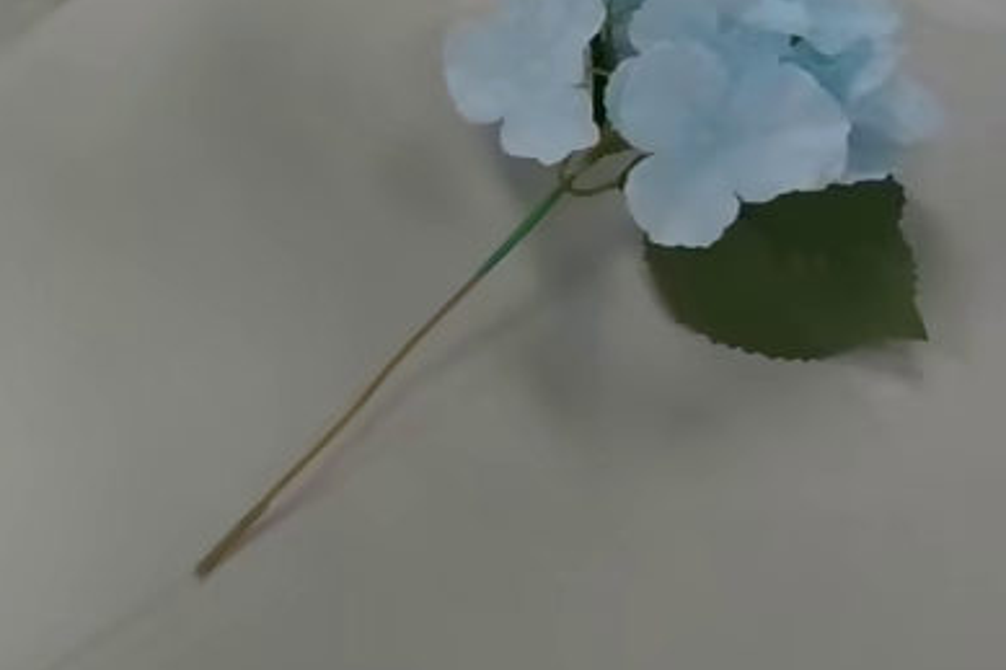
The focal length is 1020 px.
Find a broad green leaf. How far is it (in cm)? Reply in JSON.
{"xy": [839, 267], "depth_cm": 33.2}
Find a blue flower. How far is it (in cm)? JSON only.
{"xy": [528, 65], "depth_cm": 31.3}
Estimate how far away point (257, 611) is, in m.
0.37
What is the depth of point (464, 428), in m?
0.37
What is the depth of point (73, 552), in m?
0.42
